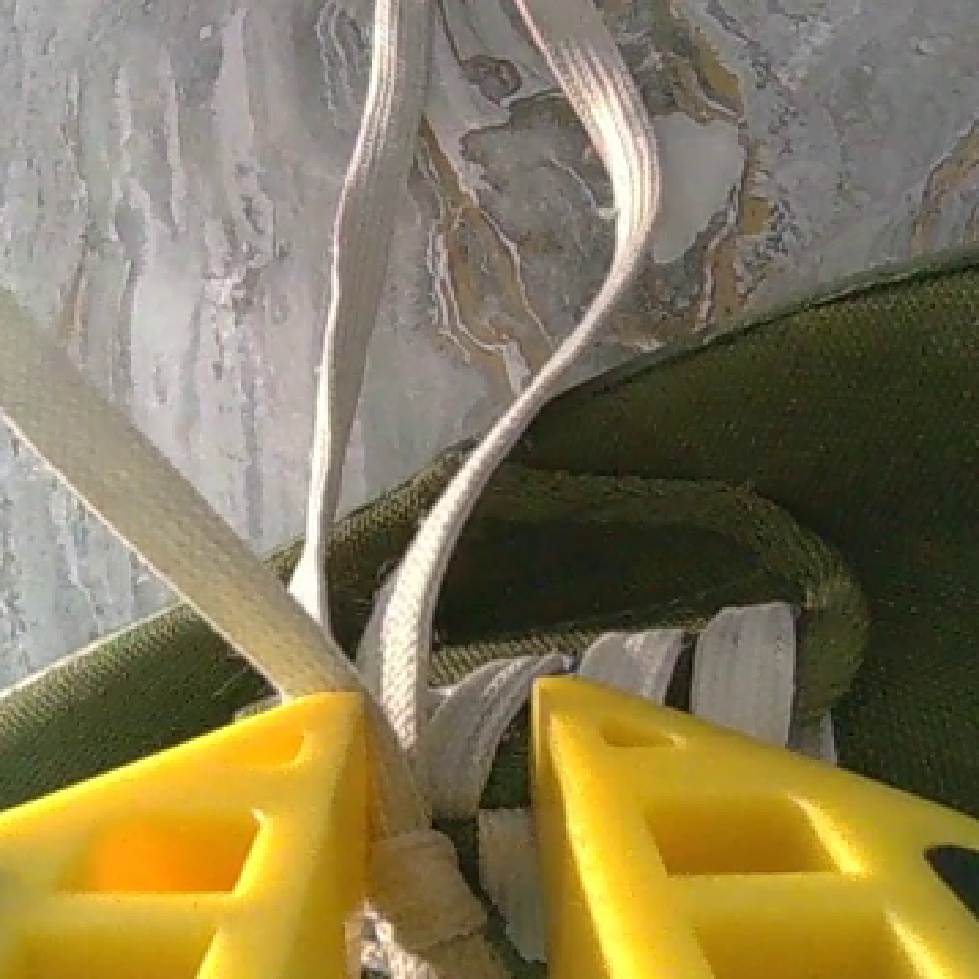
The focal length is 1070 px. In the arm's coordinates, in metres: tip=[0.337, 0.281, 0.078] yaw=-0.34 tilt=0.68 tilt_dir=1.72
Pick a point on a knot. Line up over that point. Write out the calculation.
Knot: at (422, 895)
Where the gripper would land: (456, 737)
Error right in the picture: about -0.002 m
Error up in the picture: about -0.012 m
Picture right, in the arm's axes = (cos(yaw), sin(yaw)) = (cos(-0.34), sin(-0.34)) = (0.943, -0.333)
Picture up, in the arm's axes = (-sin(yaw), cos(yaw)) = (0.333, 0.943)
Move = error right * picture right + error up * picture up = -0.002 * (0.943, -0.333) + (-0.012) * (0.333, 0.943) = (-0.006, -0.011) m
Goal = tip + move = (0.337, 0.281) + (-0.006, -0.011) = (0.331, 0.270) m
Length of the move = sqrt((-0.006)^2 + (-0.011)^2) = 0.013 m
Lined up before moving (within 0.02 m)? 0.013 < 0.02, so yes
